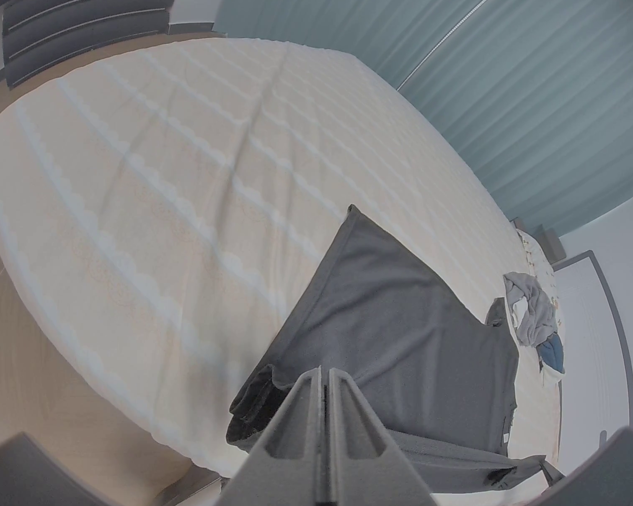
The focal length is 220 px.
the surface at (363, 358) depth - 21.6 centimeters
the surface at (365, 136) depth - 45.4 centimeters
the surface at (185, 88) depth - 26.5 centimeters
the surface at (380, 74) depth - 116.0 centimeters
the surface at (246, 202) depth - 23.4 centimeters
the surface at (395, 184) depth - 42.1 centimeters
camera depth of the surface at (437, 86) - 105.6 centimeters
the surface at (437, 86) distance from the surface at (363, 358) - 160.6 centimeters
